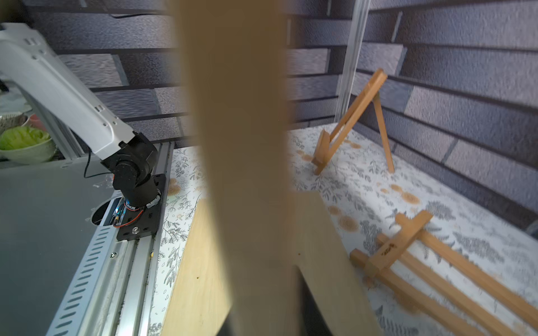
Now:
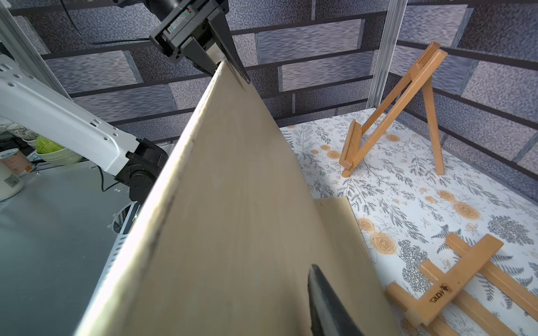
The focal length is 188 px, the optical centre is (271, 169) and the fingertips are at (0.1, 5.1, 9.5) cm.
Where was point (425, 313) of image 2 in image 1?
[377, 263]
